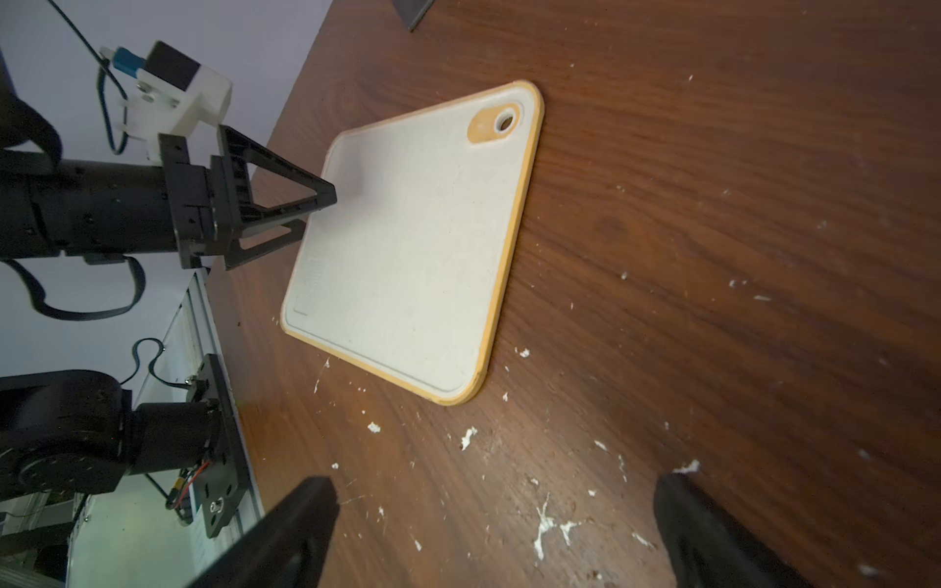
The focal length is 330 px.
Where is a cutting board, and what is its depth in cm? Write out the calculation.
Position in the image: (393, 297)
Endpoints: (376, 373), (437, 105)
Size in the image = sqrt((437 - 376)**2 + (373 - 105)**2) = 275 px
Real size ~ 20.3 cm
Distance from the camera = focal length * real size / size in the image = 330 * 20.3 / 275 = 24.4 cm
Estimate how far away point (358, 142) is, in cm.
33.0
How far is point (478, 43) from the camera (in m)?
0.261
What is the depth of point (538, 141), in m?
0.204
